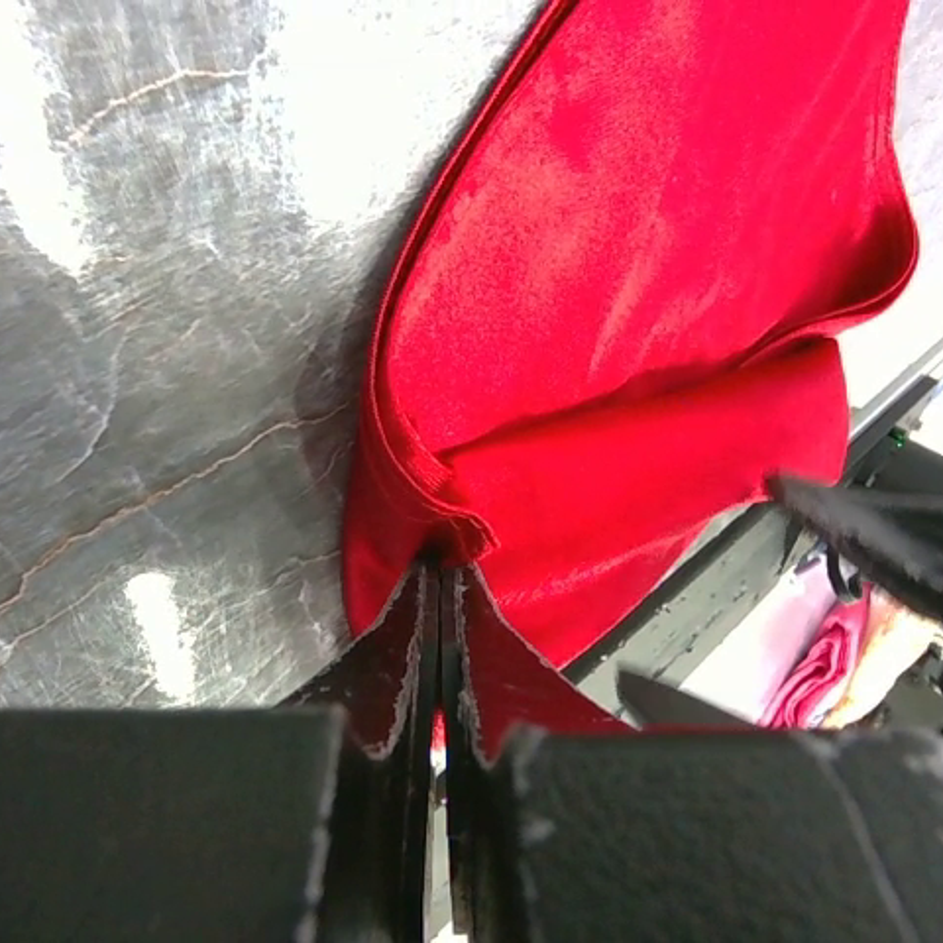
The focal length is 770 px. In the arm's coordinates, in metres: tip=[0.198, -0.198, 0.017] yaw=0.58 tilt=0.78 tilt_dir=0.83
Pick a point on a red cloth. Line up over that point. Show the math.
Red cloth: pixel (666, 207)
Spot straight below the gripper: (394, 534)
Gap right in the picture ≈ 0.078 m
Gap up in the picture ≈ 0.048 m
Picture right, in the arm's axes = (cos(yaw), sin(yaw)) = (cos(0.58), sin(0.58)) = (0.836, 0.548)
Picture up, in the arm's axes = (-sin(yaw), cos(yaw)) = (-0.548, 0.836)
Move = gap right × picture right + gap up × picture up = 0.078 × (0.836, 0.548) + 0.048 × (-0.548, 0.836) = (0.039, 0.083) m
Goal = tip + move = (0.198, -0.198) + (0.039, 0.083) = (0.237, -0.115) m
Distance to move = √(0.039² + 0.083²) = 0.092 m
Lined up already (within 0.02 m)? 0.092 ≥ 0.02, so no
